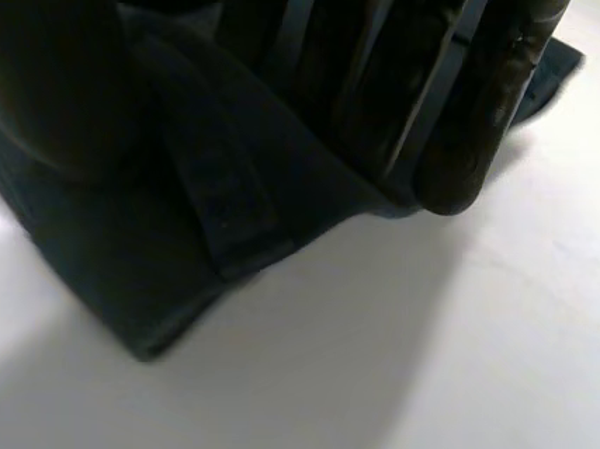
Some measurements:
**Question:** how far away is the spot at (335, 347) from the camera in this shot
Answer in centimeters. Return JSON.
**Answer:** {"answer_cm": 13}

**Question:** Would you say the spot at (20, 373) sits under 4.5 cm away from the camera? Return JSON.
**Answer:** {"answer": false}

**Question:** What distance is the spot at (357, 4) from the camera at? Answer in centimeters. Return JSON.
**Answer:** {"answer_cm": 13}

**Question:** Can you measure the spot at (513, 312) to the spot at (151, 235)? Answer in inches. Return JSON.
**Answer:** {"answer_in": 4}

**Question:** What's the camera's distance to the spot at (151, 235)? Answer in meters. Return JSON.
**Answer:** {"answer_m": 0.11}

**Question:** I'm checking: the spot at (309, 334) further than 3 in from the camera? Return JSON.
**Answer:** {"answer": true}

